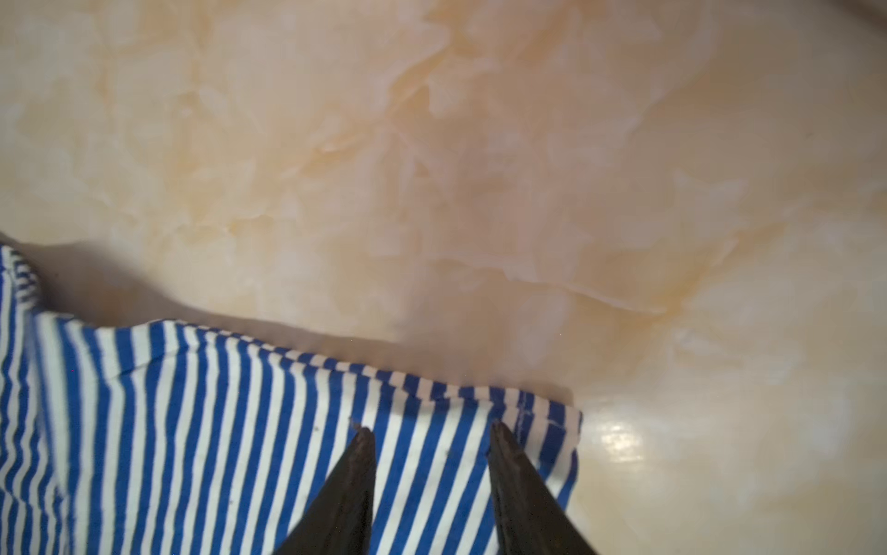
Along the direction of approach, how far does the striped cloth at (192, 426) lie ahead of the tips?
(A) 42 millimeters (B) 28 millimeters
B
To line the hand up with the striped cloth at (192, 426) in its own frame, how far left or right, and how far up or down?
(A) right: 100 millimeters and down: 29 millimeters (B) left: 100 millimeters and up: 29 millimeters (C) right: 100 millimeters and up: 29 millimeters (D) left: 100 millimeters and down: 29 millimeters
D
